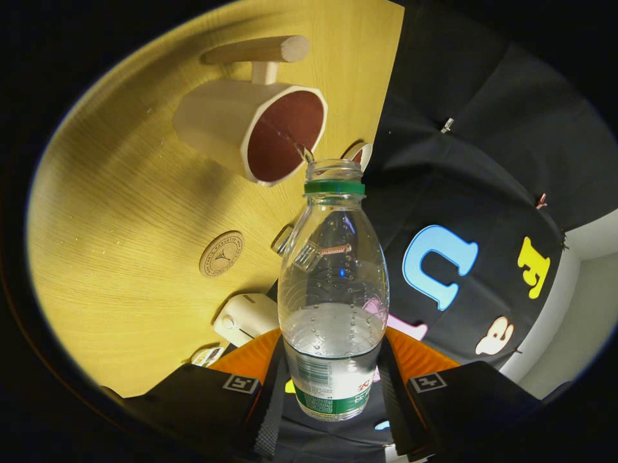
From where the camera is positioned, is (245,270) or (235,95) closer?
(235,95)

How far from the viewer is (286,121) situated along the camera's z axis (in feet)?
0.546

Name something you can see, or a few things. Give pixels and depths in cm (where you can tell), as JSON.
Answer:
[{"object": "round coaster", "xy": [221, 253], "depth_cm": 30.6}, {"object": "wooden-handled cup", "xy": [239, 129], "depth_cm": 10.8}, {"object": "clear plastic bottle", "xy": [333, 302]}, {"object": "yellow wooden table", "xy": [129, 211]}]

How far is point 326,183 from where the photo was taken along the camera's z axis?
9.7 centimetres

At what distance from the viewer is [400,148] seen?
873 millimetres

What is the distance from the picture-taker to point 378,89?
523 mm

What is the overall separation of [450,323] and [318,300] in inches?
32.47

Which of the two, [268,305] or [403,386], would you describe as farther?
[268,305]

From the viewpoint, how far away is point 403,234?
0.737 m

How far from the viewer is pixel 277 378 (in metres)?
0.077

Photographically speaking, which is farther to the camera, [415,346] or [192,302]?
[192,302]

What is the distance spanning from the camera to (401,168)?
0.846m

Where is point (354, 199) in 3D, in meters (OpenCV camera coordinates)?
(0.022, -0.018, 0.100)

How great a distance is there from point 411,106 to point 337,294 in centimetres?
111.2

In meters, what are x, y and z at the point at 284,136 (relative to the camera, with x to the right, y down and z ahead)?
(-0.025, -0.099, 0.173)

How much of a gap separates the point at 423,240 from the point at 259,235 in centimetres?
62.1

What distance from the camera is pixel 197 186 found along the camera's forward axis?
21.4cm

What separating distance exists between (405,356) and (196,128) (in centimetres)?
22.3
